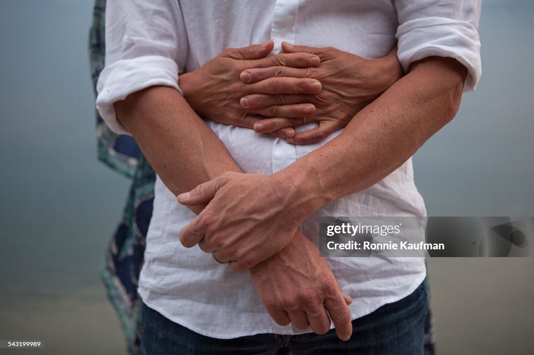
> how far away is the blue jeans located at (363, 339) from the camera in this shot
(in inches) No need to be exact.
38 inches
